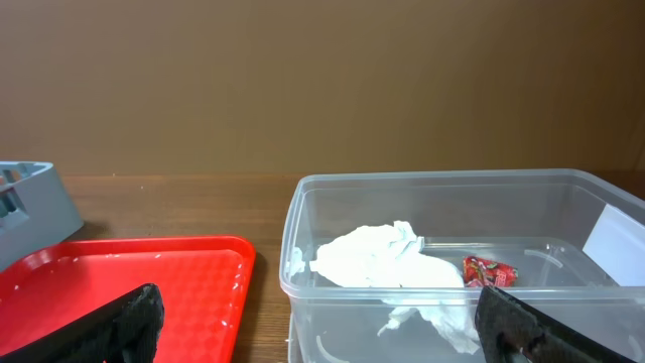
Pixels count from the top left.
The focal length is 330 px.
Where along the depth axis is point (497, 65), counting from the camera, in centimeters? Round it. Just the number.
52

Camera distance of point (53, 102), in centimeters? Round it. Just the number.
62

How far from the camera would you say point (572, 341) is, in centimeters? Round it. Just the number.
6

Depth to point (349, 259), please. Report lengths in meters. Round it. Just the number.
0.35

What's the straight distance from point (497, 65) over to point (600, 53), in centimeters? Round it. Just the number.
15

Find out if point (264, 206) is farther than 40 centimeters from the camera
yes

